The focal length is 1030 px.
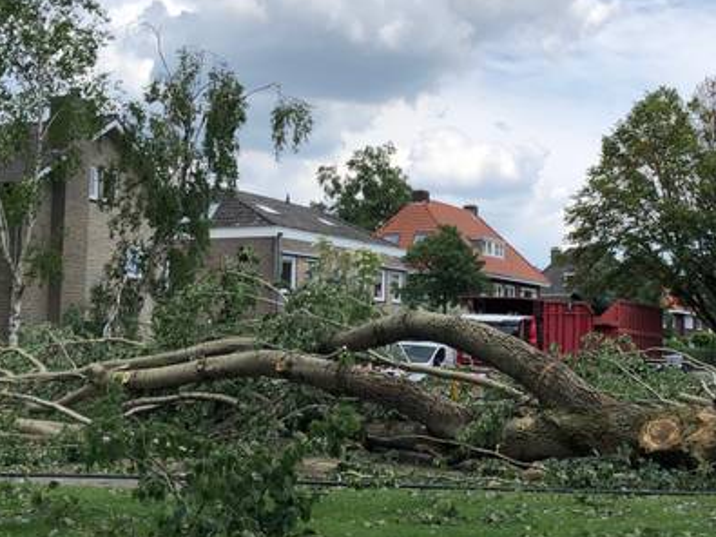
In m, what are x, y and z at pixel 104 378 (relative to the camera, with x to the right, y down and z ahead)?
(-3.21, 1.40, 13.25)

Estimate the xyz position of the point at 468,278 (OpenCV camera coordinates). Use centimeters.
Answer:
(520, 47, 4789)

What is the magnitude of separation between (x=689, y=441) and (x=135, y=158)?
2153 centimetres

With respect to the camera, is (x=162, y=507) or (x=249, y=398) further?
(x=249, y=398)

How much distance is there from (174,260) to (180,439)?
73.2ft

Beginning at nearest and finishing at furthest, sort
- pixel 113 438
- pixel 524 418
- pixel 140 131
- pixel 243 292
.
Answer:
pixel 113 438
pixel 524 418
pixel 243 292
pixel 140 131

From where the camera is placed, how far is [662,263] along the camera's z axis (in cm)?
3307

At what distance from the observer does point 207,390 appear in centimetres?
1337

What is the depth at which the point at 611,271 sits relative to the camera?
111 ft

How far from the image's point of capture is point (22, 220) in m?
28.8

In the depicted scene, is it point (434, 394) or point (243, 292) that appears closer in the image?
point (434, 394)

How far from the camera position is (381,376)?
12195mm

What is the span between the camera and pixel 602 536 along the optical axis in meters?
6.39

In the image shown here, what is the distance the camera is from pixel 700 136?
108ft

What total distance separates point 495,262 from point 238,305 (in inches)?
2068

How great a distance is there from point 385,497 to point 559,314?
18.4 metres

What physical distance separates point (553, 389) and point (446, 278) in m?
36.8

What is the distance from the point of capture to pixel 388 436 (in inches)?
496

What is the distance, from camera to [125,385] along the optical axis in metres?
13.3

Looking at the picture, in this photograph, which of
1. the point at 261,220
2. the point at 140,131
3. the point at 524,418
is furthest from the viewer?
the point at 261,220

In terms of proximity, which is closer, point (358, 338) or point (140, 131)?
point (358, 338)

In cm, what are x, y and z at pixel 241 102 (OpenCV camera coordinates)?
(-319, -459, 2889)

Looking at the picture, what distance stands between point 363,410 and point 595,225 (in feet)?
74.1
